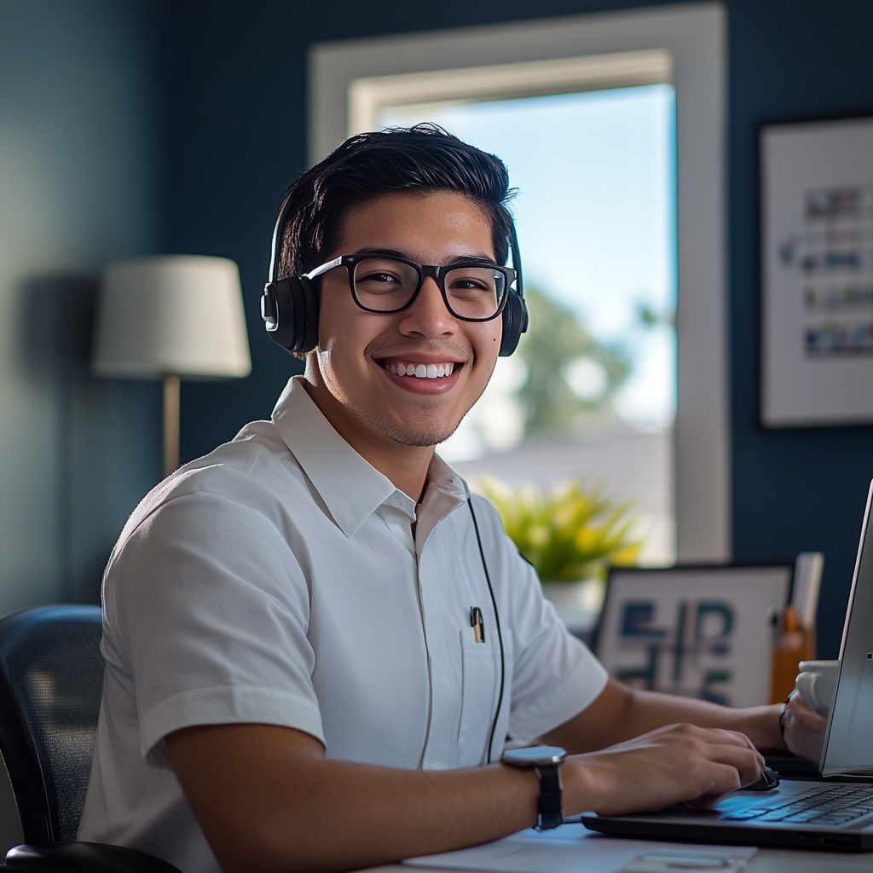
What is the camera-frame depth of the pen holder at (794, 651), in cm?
196.2
